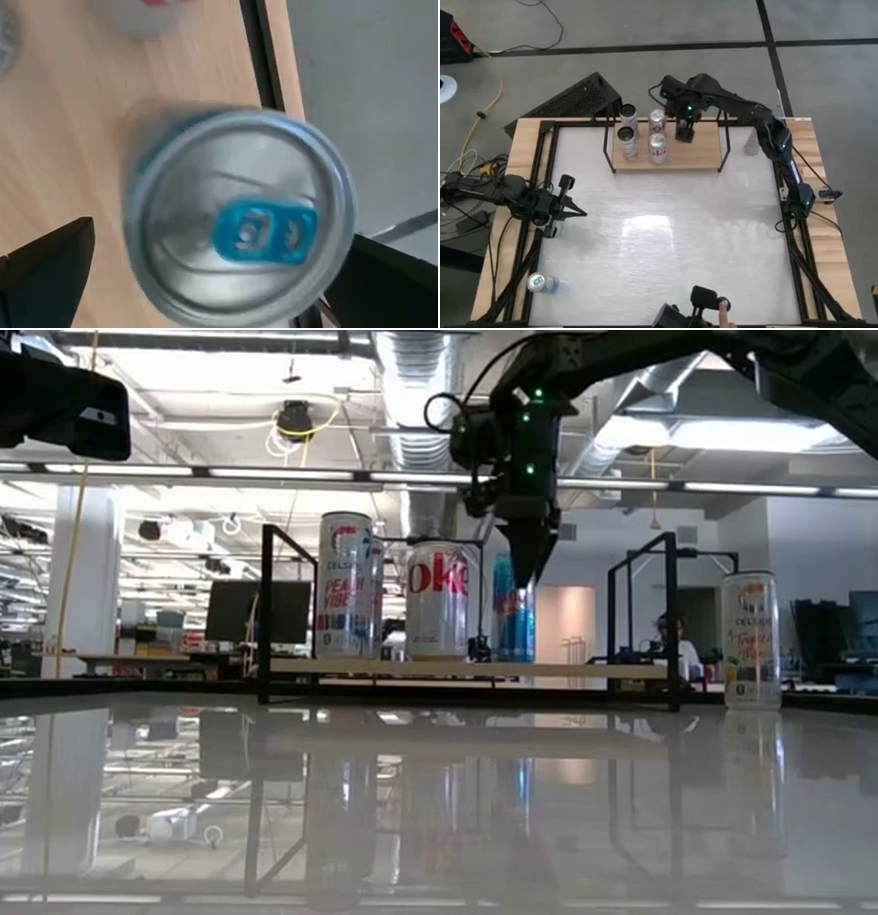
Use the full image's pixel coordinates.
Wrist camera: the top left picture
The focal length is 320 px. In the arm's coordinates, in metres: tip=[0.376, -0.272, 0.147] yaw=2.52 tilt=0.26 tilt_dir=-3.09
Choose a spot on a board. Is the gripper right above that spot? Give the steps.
Board: at (71, 128)
Going straight down, the gripper lands at: (204, 231)
Gap right in the image: about -0.057 m
Gap up in the image: about 0.028 m
Image right, in the arm's axes = (cos(yaw), sin(yaw)) = (cos(2.52), sin(2.52)) = (-0.813, 0.582)
Image up, in the arm's axes = (-sin(yaw), cos(yaw)) = (-0.582, -0.813)
Move = gap right * image right + gap up * image up = -0.057 * (-0.813, 0.582) + 0.028 * (-0.582, -0.813) = (0.030, -0.056) m
New position = tip + move = (0.376, -0.272) + (0.030, -0.056) = (0.406, -0.328) m
Length of the move = sqrt(0.030^2 + (-0.056)^2) = 0.064 m
Lined up (within 0.02 m)? 0.064 >= 0.02, so no
